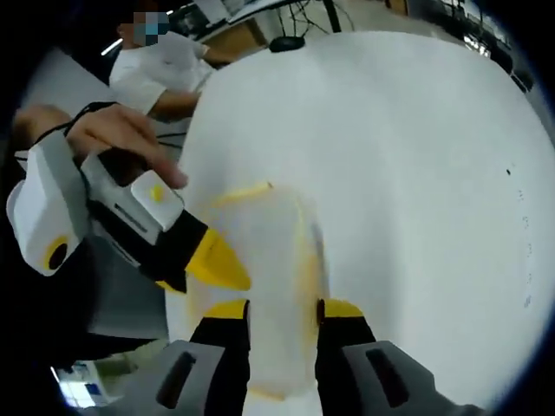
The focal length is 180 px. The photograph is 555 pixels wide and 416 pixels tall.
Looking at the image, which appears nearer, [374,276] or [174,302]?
[374,276]

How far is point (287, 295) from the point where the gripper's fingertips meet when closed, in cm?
6.6

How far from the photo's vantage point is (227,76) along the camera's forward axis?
389 mm

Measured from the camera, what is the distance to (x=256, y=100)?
30.2 centimetres

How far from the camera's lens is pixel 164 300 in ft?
0.87

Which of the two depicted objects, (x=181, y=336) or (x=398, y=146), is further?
(x=181, y=336)

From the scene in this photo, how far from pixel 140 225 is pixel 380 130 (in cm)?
27.0

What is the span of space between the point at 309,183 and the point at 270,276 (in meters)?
0.12

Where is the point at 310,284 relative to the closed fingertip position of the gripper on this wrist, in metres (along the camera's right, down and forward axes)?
(0.022, 0.020, 0.054)

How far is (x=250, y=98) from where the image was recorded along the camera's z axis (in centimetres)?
31.2

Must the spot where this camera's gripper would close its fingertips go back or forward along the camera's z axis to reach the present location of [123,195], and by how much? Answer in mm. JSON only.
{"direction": "back", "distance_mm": 63}

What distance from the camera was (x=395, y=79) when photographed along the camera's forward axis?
21.4 centimetres

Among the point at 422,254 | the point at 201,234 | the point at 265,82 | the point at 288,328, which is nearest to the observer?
the point at 201,234

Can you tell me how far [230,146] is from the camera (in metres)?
0.29

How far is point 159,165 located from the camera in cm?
10.0

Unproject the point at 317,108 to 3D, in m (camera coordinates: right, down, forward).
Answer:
(0.059, -0.161, 0.247)

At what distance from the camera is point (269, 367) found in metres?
0.17

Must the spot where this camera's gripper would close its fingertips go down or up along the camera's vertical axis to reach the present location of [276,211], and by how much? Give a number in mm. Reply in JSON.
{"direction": "up", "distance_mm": 58}

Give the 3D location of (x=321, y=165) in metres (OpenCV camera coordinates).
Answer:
(0.052, -0.060, 0.219)

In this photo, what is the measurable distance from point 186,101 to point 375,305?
2.589 ft

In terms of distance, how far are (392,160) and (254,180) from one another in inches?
7.21

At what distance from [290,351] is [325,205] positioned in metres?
0.18

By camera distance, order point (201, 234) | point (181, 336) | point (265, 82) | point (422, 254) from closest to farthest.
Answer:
point (201, 234) < point (422, 254) < point (181, 336) < point (265, 82)

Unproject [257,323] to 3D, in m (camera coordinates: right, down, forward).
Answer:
(-0.026, 0.130, 0.187)

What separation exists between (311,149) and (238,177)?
0.11 meters

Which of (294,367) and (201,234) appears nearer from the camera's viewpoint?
(201,234)

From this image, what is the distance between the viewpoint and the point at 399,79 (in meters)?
0.21
